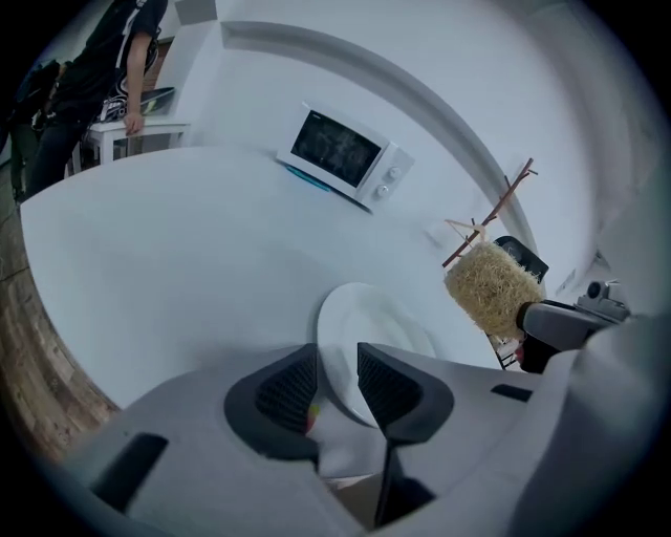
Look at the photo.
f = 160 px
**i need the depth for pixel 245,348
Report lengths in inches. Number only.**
3.4

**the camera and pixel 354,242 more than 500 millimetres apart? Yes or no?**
No.

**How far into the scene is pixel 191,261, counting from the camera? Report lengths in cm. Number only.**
10.3

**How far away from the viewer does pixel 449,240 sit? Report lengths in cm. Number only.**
112.4

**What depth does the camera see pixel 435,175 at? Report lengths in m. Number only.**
0.848

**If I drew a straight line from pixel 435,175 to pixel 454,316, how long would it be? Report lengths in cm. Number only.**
97.2

